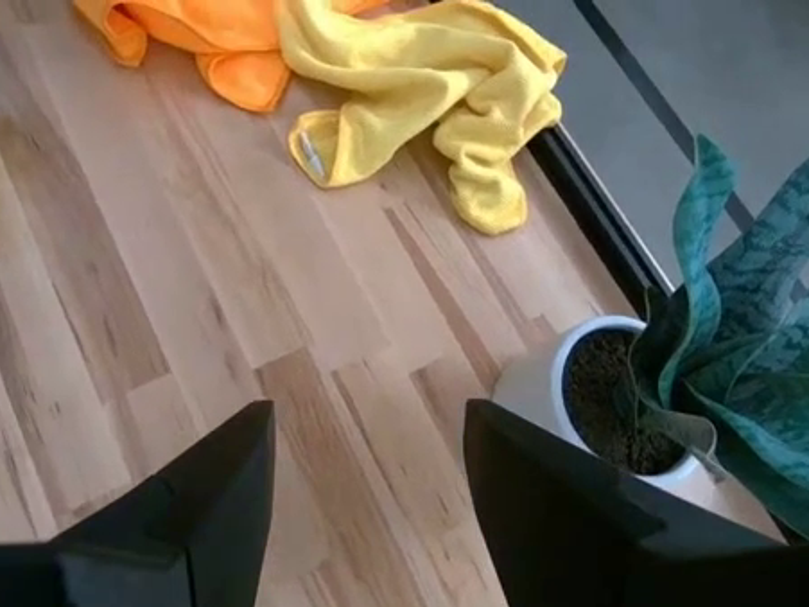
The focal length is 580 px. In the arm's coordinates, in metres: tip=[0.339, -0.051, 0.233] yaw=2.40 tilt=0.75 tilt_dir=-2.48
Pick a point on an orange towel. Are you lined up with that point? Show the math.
Orange towel: pixel (225, 29)
Spot straight below the gripper: (274, 510)
Error right in the image ≈ -0.049 m
Error up in the image ≈ 0.332 m
Image right, in the arm's axes = (cos(yaw), sin(yaw)) = (cos(2.40), sin(2.40)) = (-0.737, 0.675)
Image up, in the arm's axes = (-sin(yaw), cos(yaw)) = (-0.675, -0.737)
Move = error right × image right + error up × image up = -0.049 × (-0.737, 0.675) + 0.332 × (-0.675, -0.737) = (-0.188, -0.278) m
Goal = tip + move = (0.339, -0.051) + (-0.188, -0.278) = (0.151, -0.329) m
Distance to move = √((-0.188)² + (-0.278)²) = 0.336 m
Lined up (within 0.02 m)? 0.336 ≥ 0.02, so no
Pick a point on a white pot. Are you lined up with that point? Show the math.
White pot: pixel (528, 392)
Spot straight below the gripper: (274, 510)
Error right in the image ≈ 0.144 m
Error up in the image ≈ 0.065 m
Image right, in the arm's axes = (cos(yaw), sin(yaw)) = (cos(2.40), sin(2.40)) = (-0.737, 0.675)
Image up, in the arm's axes = (-sin(yaw), cos(yaw)) = (-0.675, -0.737)
Move = error right × image right + error up × image up = 0.144 × (-0.737, 0.675) + 0.065 × (-0.675, -0.737) = (-0.150, 0.049) m
Goal = tip + move = (0.339, -0.051) + (-0.150, 0.049) = (0.189, -0.002) m
Distance to move = √((-0.150)² + 0.049²) = 0.158 m
Lined up (within 0.02 m)? 0.158 ≥ 0.02, so no
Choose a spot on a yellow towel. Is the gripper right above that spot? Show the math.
Yellow towel: pixel (443, 63)
Spot straight below the gripper: (274, 510)
Error right in the image ≈ 0.110 m
Error up in the image ≈ 0.307 m
Image right, in the arm's axes = (cos(yaw), sin(yaw)) = (cos(2.40), sin(2.40)) = (-0.737, 0.675)
Image up, in the arm's axes = (-sin(yaw), cos(yaw)) = (-0.675, -0.737)
Move = error right × image right + error up × image up = 0.110 × (-0.737, 0.675) + 0.307 × (-0.675, -0.737) = (-0.288, -0.152) m
Goal = tip + move = (0.339, -0.051) + (-0.288, -0.152) = (0.051, -0.203) m
Distance to move = √((-0.288)² + (-0.152)²) = 0.326 m
Lined up (within 0.02 m)? 0.326 ≥ 0.02, so no
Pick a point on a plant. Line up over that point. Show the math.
Plant: pixel (754, 379)
Spot straight below the gripper: (274, 510)
Error right in the image ≈ 0.209 m
Error up in the image ≈ 0.050 m
Image right, in the arm's axes = (cos(yaw), sin(yaw)) = (cos(2.40), sin(2.40)) = (-0.737, 0.675)
Image up, in the arm's axes = (-sin(yaw), cos(yaw)) = (-0.675, -0.737)
Move = error right × image right + error up × image up = 0.209 × (-0.737, 0.675) + 0.050 × (-0.675, -0.737) = (-0.188, 0.104) m
Goal = tip + move = (0.339, -0.051) + (-0.188, 0.104) = (0.151, 0.053) m
Distance to move = √((-0.188)² + 0.104²) = 0.215 m
Lined up before the move (within 0.02 m)? 0.215 ≥ 0.02, so no
